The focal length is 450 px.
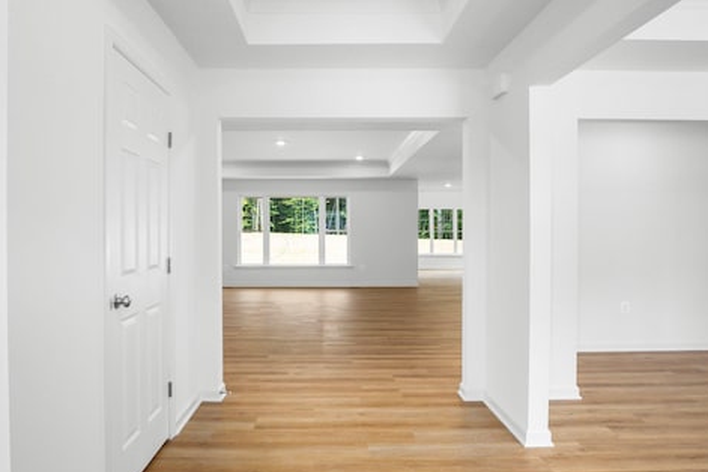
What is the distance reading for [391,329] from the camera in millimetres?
5980

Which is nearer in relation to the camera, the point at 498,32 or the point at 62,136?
the point at 62,136

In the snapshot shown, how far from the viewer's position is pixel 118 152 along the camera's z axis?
199cm

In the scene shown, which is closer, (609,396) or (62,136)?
(62,136)

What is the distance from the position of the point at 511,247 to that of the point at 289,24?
6.72ft

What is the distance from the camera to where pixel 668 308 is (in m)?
5.00

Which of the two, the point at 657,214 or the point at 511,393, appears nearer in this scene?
the point at 511,393

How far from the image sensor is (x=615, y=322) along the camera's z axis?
494 cm

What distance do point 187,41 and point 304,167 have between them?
6602mm

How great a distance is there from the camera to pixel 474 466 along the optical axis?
252 cm

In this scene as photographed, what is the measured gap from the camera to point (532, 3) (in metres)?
2.50

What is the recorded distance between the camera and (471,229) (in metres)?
3.47

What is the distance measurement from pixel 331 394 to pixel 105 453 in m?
1.90

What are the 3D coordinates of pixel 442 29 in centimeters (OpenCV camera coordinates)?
(55, -131, 289)

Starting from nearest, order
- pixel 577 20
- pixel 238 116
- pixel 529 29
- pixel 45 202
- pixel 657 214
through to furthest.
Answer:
pixel 45 202, pixel 577 20, pixel 529 29, pixel 238 116, pixel 657 214

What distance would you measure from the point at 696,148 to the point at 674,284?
1440 mm

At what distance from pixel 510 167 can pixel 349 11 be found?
1.46 meters

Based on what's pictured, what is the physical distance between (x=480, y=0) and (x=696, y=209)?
4.00 meters

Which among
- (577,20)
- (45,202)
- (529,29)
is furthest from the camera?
(529,29)

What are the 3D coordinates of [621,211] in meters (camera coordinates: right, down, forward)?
(2.74, -0.26, 4.86)

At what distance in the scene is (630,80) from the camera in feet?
11.6

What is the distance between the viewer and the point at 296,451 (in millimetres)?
2596

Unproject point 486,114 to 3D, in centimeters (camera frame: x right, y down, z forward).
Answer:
(97, -90, 343)
